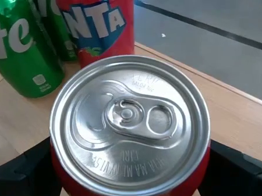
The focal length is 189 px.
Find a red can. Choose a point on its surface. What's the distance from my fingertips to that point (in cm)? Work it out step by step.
Where the fingertips would meet: pixel (130, 136), depth ≈ 10.9 cm
Red can: pixel (130, 131), depth ≈ 6.7 cm
Forward = object depth − fingertip depth = 6.7 − 10.9 = -4.2 cm
Right of the fingertips ≈ -0.4 cm
Down from the fingertips ≈ -0.9 cm
Total distance = √(forward² + right² + down²) = √((-4.2)² + (-0.4)² + (-0.9)²) = 4.3 cm
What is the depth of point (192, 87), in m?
0.07
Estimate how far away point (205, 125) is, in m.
0.07
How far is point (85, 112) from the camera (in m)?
0.07
